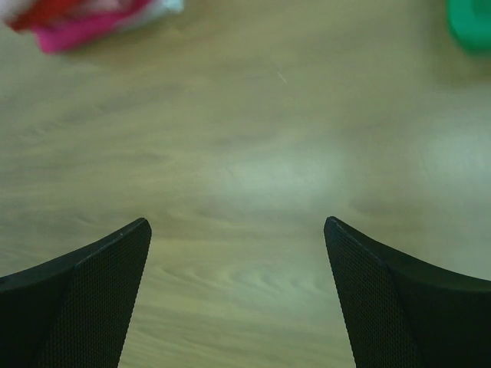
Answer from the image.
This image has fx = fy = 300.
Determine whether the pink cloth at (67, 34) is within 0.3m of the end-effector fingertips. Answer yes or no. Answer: no
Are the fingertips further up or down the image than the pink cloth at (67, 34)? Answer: down
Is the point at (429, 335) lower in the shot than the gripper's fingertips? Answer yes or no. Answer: yes
